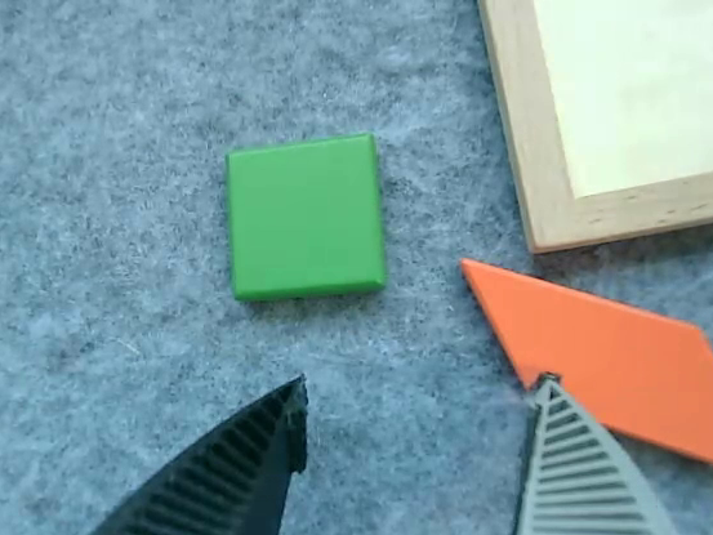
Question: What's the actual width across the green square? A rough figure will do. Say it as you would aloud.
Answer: Three centimetres

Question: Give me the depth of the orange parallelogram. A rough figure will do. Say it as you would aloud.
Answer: Twelve centimetres

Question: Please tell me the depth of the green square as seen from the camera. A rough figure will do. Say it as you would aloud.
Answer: Thirteen centimetres

